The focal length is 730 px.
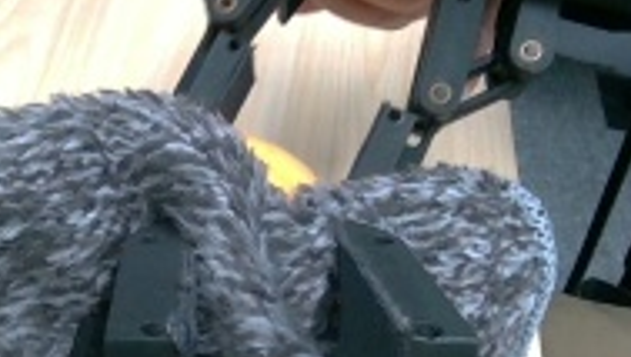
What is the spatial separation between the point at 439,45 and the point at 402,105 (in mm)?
183

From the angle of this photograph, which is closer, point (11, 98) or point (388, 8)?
point (388, 8)

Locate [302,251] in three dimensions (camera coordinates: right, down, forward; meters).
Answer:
(-0.002, 0.010, 0.096)

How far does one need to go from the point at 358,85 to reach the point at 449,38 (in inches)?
7.43

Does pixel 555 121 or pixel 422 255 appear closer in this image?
pixel 422 255

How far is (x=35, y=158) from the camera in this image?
83 millimetres

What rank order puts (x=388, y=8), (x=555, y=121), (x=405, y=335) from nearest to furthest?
(x=405, y=335) < (x=388, y=8) < (x=555, y=121)

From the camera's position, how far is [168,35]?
0.362 metres

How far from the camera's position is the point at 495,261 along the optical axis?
0.097 meters

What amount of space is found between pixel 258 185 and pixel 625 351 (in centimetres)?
36.2

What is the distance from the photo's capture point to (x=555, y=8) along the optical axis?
177 mm

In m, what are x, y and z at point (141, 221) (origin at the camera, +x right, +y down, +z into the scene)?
(-0.022, 0.006, 0.091)

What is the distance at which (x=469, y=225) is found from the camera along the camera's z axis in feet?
0.324

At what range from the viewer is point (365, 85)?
36.2 centimetres

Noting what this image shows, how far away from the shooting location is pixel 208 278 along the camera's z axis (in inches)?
3.46

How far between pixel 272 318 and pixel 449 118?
0.097 metres

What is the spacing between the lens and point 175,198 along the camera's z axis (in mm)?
90
